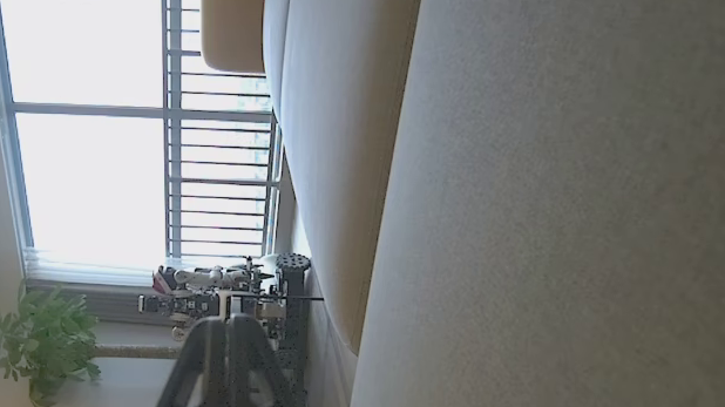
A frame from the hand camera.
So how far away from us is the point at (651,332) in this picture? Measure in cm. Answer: 18 centimetres.
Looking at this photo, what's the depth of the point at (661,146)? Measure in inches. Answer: 7 inches.
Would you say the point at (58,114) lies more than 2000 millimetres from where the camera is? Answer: Yes.
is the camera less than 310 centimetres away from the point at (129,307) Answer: No.
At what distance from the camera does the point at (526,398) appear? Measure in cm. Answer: 23 centimetres.
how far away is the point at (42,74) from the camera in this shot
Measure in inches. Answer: 151 inches.
